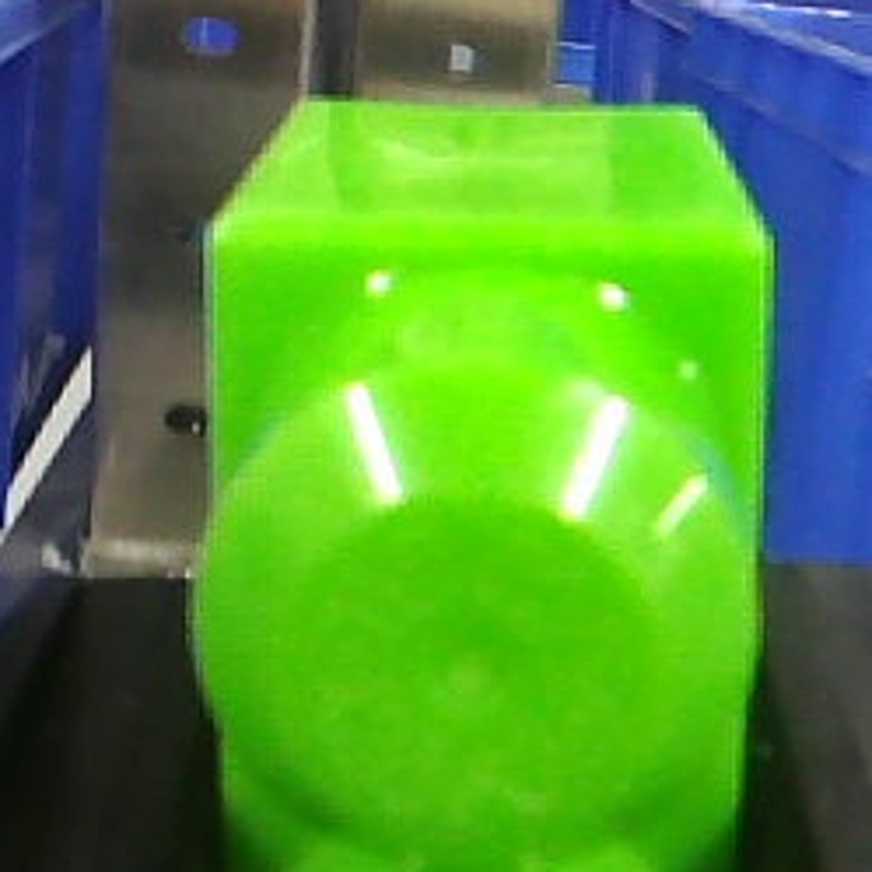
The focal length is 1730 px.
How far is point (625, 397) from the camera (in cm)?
9.1
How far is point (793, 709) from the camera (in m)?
0.093
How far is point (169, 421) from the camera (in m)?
0.466
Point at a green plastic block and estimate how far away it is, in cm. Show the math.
Position in the image: (488, 379)
Endpoints: (193, 601), (760, 616)
Size in pixels = sqrt((760 - 193)^2 + (616 - 601)^2) = 567 px
True size ≈ 3.0 cm
Depth = focal length * true size / size in pixels = 1730 * 3.0 / 567 = 9.2 cm
